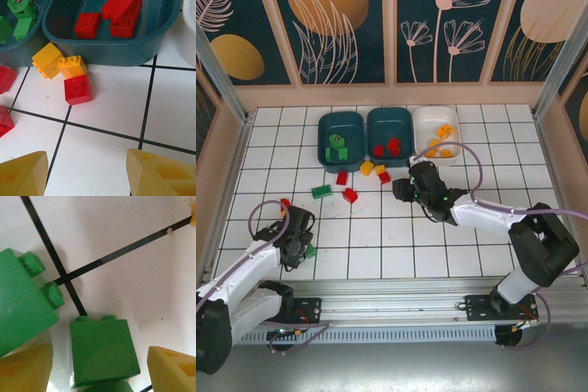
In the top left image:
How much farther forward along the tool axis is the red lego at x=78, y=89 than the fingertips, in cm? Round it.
13 centimeters
